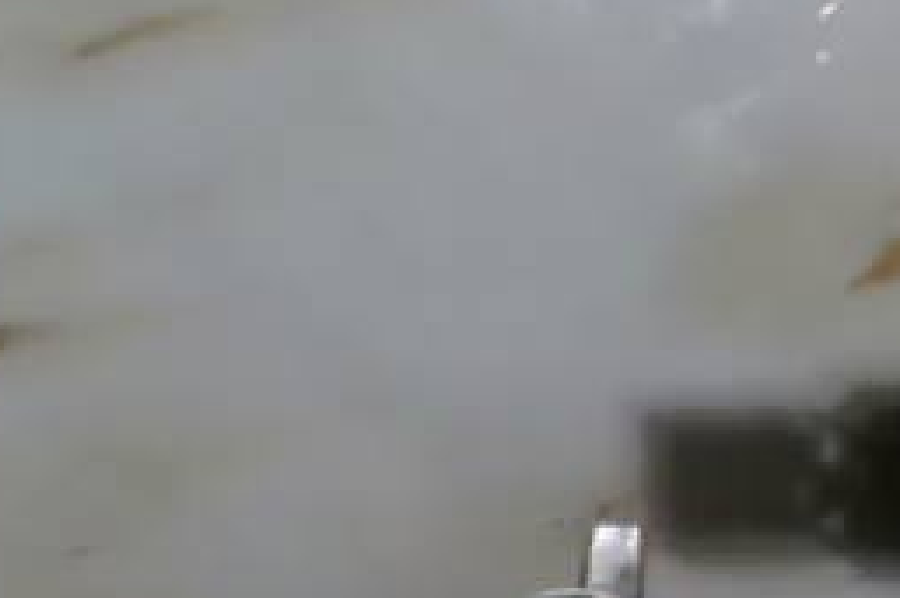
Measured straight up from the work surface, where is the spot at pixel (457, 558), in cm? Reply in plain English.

It's 0.0 cm up.

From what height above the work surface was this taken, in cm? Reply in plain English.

It's 28.3 cm up.

